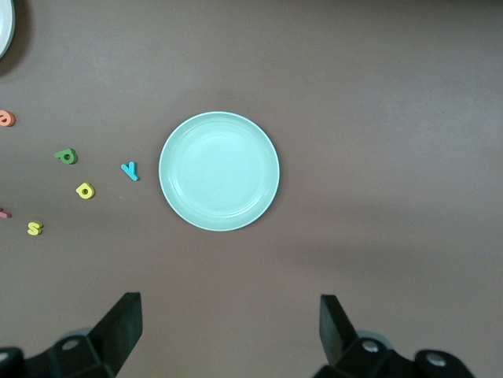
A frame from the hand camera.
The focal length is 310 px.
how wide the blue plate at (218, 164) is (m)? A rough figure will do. 0.20
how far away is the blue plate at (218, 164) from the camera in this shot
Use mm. 518
